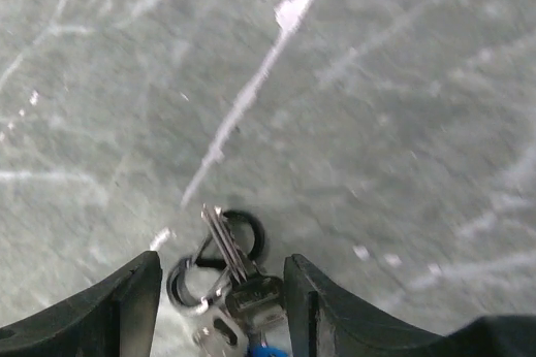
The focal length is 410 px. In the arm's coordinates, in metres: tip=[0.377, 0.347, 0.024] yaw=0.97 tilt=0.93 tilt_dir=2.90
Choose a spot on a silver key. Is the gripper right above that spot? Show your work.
Silver key: at (222, 343)
Spot straight below the gripper: (237, 254)
Offset right in the image ~ -0.006 m
Offset up in the image ~ -0.036 m
Image right, in the arm's axes = (cos(yaw), sin(yaw)) = (cos(0.97), sin(0.97)) = (0.565, 0.825)
Image up, in the arm's axes = (-sin(yaw), cos(yaw)) = (-0.825, 0.565)
Move = offset right * image right + offset up * image up = -0.006 * (0.565, 0.825) + (-0.036) * (-0.825, 0.565) = (0.026, -0.025) m
New position = tip + move = (0.377, 0.347) + (0.026, -0.025) = (0.403, 0.322) m
Distance to move = sqrt(0.026**2 + (-0.025)**2) = 0.036 m
Lined up (within 0.02 m)? 0.036 >= 0.02, so no
